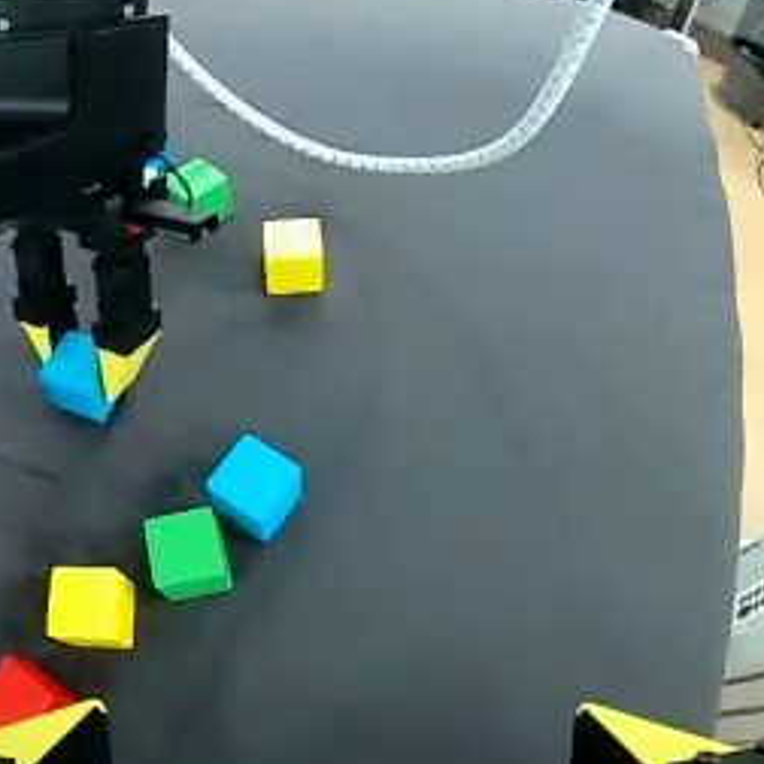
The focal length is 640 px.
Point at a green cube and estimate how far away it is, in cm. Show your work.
Pixel: (183, 541)
Opposite edges: (179, 514), (195, 595)
Size in pixels = √((195 - 179)² + (595 - 514)²) = 83 px
Actual size ≈ 3.4 cm
Depth = focal length · actual size / size in pixels = 640 · 3.4 / 83 = 26.2 cm
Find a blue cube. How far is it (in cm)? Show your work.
Pixel: (259, 483)
Opposite edges: (230, 522), (280, 453)
Size in pixels = √((280 - 230)² + (522 - 453)²) = 85 px
Actual size ≈ 3.6 cm
Depth = focal length · actual size / size in pixels = 640 · 3.6 / 85 = 27.1 cm
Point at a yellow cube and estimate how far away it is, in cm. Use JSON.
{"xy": [89, 601], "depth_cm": 24.5}
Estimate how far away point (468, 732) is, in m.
0.258
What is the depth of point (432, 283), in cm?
34.8
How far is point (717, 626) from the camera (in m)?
0.277
